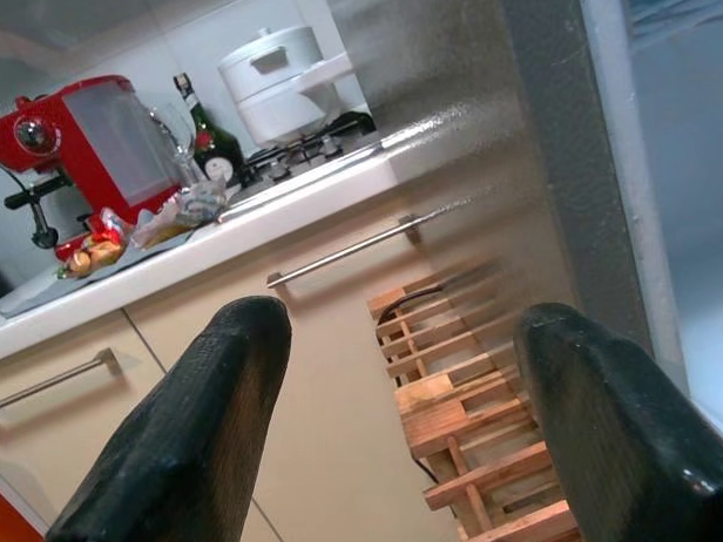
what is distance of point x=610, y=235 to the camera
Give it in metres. Approximately 0.141 m
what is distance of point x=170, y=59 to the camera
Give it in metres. Approximately 0.980 m
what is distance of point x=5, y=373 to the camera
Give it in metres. Approximately 0.623 m
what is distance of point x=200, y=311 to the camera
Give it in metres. Approximately 0.621 m
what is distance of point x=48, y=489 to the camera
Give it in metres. Approximately 0.696 m
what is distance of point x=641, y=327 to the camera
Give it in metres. Approximately 0.156 m
